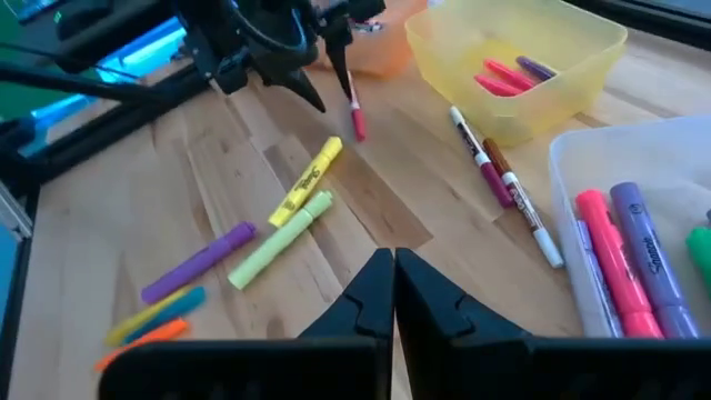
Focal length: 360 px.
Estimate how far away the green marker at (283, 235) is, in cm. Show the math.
Actual size ~ 11.9 cm
Opposite edges: (234, 283), (330, 192)
Size in pixels = sqrt((330 - 234)**2 + (283 - 192)**2) = 132 px
Distance = focal length * actual size / size in pixels = 360 * 11.9 / 132 = 32.5 cm
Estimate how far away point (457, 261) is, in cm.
28.5
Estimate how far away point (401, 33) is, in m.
0.42
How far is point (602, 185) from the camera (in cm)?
28.5
